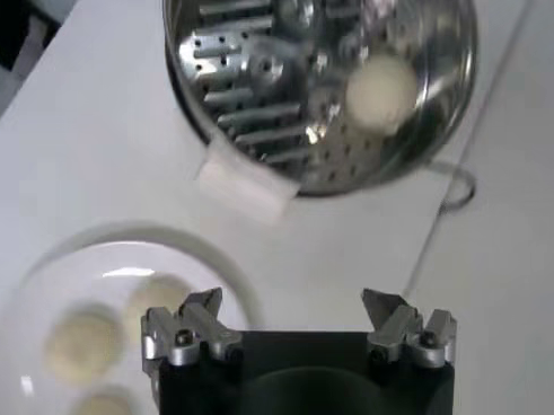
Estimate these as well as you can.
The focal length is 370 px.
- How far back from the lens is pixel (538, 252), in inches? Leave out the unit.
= 23.1
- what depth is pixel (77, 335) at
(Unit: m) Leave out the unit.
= 0.440
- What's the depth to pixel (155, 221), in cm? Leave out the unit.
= 47.4
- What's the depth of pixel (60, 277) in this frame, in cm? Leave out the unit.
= 43.5
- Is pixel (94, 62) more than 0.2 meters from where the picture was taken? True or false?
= True
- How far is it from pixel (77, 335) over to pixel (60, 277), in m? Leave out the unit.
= 0.072
